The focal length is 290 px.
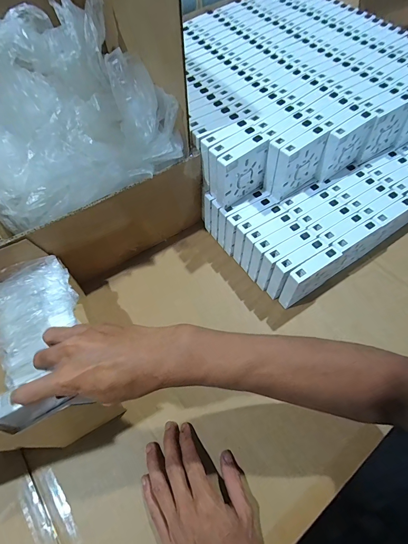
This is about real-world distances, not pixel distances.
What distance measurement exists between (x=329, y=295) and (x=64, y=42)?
55.9cm

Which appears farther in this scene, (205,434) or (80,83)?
(80,83)

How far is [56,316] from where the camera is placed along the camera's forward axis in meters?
0.372

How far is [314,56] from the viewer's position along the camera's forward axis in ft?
1.778

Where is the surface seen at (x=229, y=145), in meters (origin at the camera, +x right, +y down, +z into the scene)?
(0.036, -0.181, 0.419)

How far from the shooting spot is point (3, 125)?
42.2 centimetres

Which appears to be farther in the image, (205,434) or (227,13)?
(227,13)

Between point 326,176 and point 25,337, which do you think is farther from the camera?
point 326,176

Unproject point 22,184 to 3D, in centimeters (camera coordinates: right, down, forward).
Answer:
(-22.4, -10.7, 36.2)

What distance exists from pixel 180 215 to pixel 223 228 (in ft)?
0.313

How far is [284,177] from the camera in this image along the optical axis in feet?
1.462

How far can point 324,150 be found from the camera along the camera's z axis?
0.454m

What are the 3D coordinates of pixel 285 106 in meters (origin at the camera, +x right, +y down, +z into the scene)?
(0.129, -0.260, 0.463)

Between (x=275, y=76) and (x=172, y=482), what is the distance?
0.627m

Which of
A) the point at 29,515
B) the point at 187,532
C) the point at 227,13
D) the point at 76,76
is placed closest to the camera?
the point at 187,532

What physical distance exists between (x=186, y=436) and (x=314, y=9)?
2.813 feet

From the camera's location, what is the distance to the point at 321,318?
474 mm

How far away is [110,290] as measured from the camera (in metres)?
0.494

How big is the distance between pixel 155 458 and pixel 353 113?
0.559 metres

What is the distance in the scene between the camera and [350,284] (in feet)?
1.615

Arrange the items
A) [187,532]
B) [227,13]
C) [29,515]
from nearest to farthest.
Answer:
1. [187,532]
2. [29,515]
3. [227,13]

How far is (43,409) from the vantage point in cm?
31.5

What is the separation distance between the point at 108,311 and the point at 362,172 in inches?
19.21
